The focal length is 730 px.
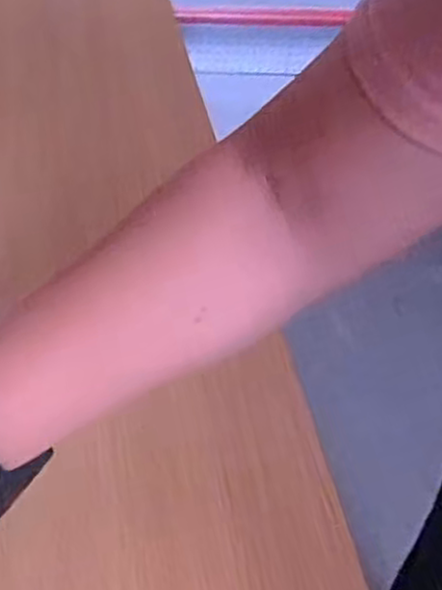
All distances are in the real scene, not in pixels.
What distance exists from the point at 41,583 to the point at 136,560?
0.163 ft

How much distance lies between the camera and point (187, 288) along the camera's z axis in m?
0.323

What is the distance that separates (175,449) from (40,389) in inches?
5.23

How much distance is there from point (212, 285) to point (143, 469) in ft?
0.463

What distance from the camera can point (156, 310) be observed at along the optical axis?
322mm

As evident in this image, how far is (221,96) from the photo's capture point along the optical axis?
5.736 feet

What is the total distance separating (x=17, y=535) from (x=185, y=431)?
10.7 cm

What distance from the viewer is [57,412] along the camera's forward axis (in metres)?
0.319

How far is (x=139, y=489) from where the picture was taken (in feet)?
1.354

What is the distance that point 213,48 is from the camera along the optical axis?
166.9cm

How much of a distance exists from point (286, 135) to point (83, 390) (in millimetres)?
143

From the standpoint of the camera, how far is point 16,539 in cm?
38.0

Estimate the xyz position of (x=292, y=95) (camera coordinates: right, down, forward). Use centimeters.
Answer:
(3.2, -8.9, 32.2)

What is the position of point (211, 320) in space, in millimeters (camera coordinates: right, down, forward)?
(-5, 10, 327)

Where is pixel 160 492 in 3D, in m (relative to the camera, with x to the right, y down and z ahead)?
(-0.035, 0.105, 0.416)

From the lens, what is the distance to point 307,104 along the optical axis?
0.316 m

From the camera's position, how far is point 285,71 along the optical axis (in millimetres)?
1795
